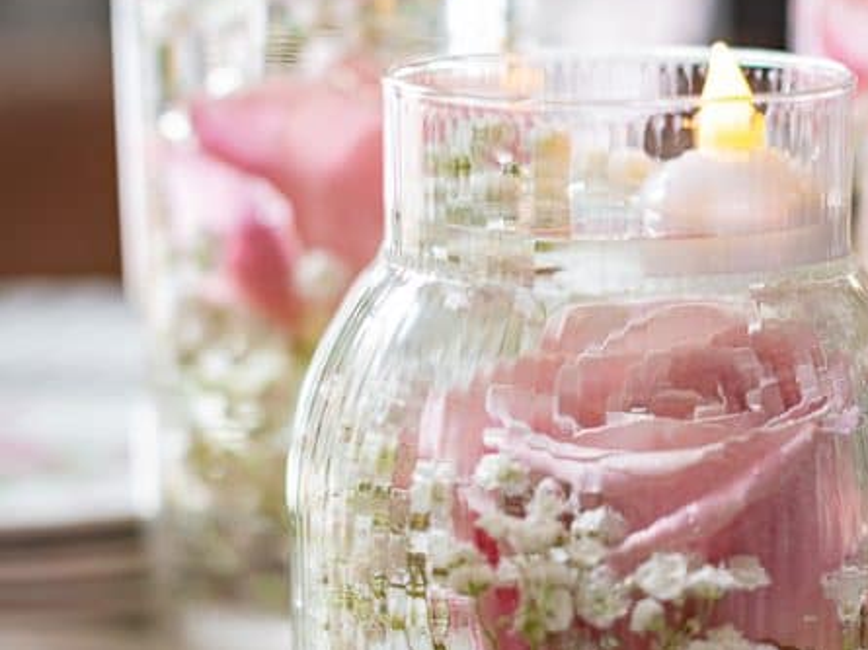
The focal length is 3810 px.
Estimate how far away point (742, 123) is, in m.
0.546
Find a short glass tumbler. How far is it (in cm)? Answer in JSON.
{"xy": [617, 584], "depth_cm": 53.0}
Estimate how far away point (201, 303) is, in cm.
68.1
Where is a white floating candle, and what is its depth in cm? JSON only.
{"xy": [732, 176], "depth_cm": 54.5}
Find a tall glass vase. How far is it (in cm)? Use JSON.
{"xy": [281, 59], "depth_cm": 66.5}
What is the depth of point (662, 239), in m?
0.542
